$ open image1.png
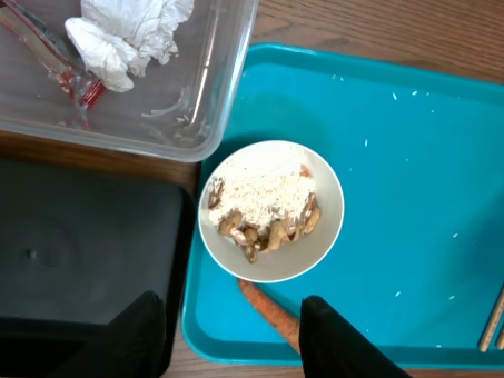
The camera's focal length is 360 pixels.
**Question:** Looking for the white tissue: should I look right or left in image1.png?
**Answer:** Left

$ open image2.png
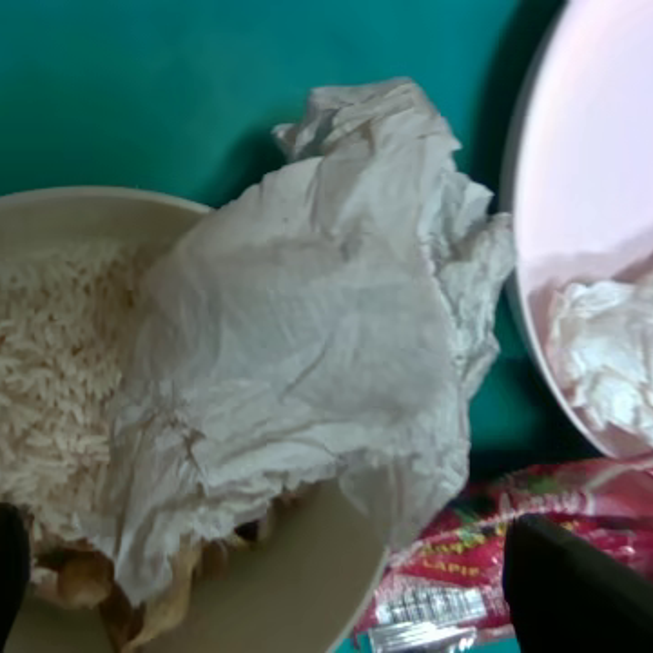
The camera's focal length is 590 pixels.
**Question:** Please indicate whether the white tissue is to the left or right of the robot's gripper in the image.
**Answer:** Right

